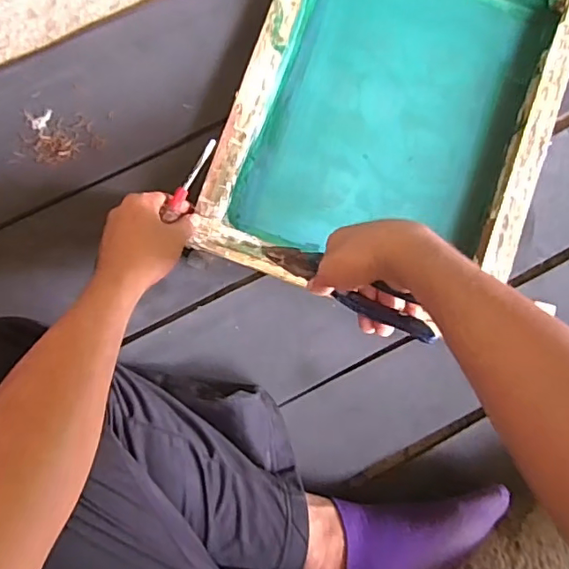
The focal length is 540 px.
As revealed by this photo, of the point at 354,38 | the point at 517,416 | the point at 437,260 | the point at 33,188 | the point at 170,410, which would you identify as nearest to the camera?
the point at 517,416

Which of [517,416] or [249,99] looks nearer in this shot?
[517,416]

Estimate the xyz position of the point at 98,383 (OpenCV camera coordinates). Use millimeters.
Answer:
(-151, 79, 431)

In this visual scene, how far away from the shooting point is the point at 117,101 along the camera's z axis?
1.938ft

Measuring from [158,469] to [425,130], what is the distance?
481mm

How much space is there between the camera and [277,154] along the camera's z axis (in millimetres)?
625

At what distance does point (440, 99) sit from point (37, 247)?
506 mm

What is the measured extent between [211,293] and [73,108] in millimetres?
261

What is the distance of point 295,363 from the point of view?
0.624 metres

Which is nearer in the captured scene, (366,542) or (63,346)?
(63,346)

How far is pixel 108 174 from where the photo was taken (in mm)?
602

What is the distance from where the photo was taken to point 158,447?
50.0 cm

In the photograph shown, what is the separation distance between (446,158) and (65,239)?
1.501 ft

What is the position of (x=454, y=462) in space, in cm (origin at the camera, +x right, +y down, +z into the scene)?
(18.5, 19.4, 62.1)

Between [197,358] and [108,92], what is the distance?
1.042 ft

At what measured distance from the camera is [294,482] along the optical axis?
1.937 feet

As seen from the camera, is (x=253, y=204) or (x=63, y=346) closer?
(x=63, y=346)

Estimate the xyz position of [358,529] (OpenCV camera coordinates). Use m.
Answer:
(0.075, 0.254, 0.587)

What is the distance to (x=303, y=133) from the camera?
63.3 centimetres

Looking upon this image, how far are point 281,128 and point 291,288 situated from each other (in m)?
0.189

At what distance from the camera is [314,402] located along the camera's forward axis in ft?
2.061

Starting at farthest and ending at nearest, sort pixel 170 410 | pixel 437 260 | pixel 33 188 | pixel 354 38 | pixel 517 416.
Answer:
pixel 354 38
pixel 33 188
pixel 170 410
pixel 437 260
pixel 517 416

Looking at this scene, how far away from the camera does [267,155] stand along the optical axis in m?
0.623
